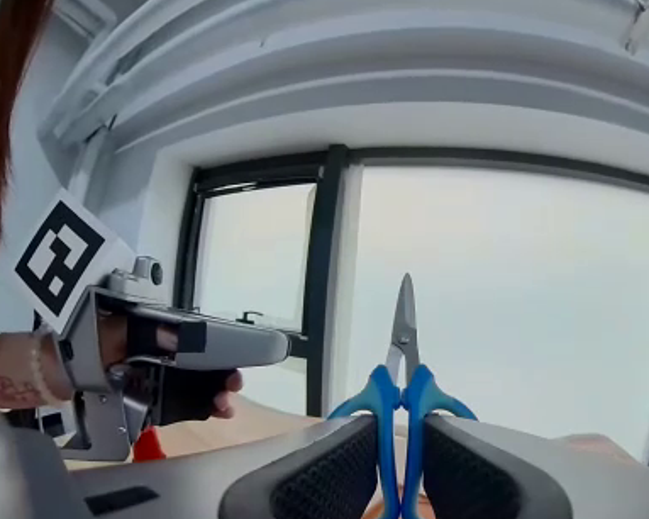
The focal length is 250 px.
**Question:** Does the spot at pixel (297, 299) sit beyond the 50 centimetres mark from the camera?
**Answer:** yep

